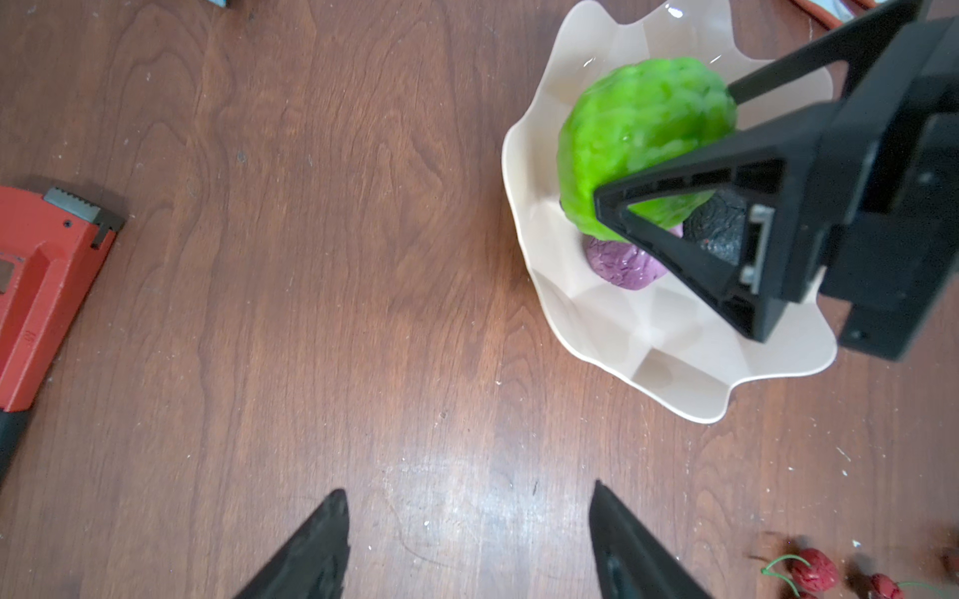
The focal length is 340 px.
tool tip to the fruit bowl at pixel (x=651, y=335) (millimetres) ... 196
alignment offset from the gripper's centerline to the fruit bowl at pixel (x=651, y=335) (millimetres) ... right: 129, down: 36
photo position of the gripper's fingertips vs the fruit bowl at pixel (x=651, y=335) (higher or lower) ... lower
